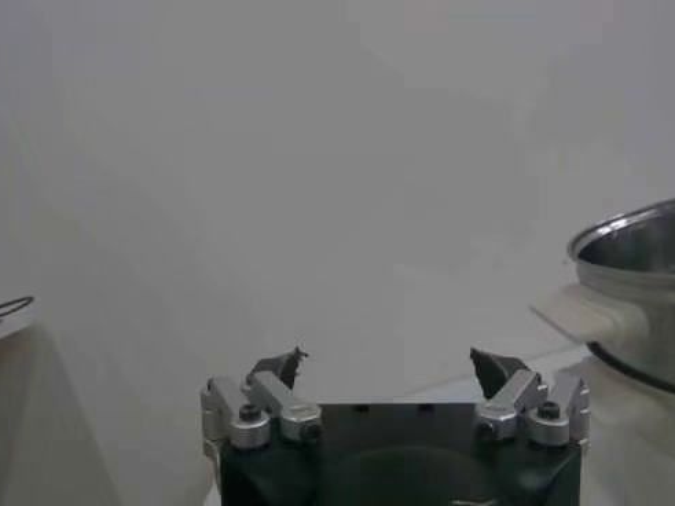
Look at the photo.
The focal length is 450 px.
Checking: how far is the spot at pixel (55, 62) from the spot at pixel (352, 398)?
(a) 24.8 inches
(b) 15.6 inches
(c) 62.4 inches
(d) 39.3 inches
a
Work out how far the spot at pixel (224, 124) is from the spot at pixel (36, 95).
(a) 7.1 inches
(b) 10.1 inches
b
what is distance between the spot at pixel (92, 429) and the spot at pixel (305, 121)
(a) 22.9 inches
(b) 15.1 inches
a
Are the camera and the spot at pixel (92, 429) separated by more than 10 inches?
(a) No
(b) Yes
b
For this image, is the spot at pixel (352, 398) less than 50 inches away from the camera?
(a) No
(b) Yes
b
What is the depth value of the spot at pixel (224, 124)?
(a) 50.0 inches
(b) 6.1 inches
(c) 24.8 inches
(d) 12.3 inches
c
